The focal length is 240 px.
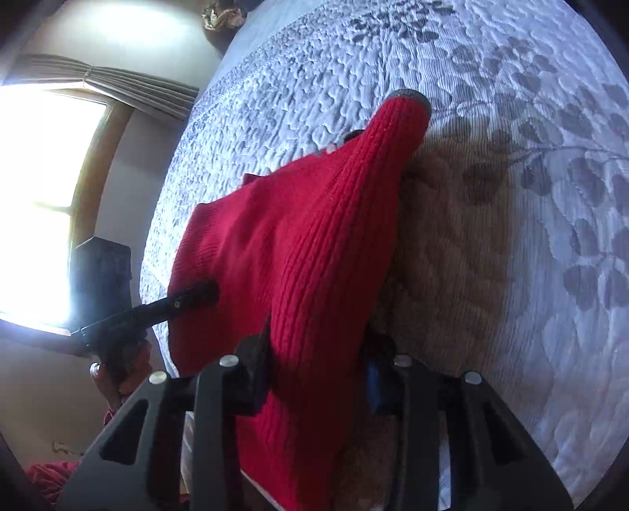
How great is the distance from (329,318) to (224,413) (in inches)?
2.09

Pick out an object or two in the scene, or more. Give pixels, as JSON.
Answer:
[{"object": "bright window", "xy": [43, 196]}]

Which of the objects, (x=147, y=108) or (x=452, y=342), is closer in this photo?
(x=452, y=342)

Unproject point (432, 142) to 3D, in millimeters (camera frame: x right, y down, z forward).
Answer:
(77, -77, 133)

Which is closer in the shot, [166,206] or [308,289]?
[308,289]

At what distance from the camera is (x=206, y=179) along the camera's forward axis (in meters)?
0.412

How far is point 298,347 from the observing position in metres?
0.092

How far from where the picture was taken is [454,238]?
4.51 inches

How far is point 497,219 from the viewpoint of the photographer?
98 mm

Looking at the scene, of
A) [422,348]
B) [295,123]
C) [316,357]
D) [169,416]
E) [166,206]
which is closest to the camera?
[169,416]

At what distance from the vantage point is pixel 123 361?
0.551ft

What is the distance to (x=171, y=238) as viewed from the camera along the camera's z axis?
18.53 inches

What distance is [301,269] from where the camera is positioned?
0.096m

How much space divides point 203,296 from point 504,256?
0.714 ft

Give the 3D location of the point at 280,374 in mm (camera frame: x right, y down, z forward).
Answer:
(-15, 48, 93)

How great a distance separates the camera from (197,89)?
3.348 feet

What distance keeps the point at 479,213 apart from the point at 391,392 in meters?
0.100

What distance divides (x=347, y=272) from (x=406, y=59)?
21.5cm
